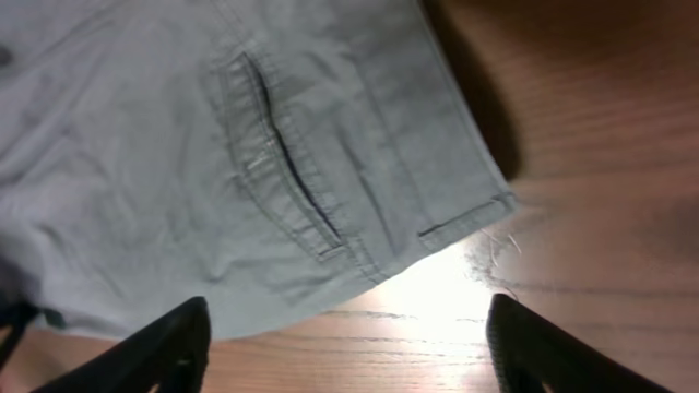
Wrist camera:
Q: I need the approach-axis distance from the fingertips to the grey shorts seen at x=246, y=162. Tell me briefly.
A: 13.3 centimeters along the approach axis.
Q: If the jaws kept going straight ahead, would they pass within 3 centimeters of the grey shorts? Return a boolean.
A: False
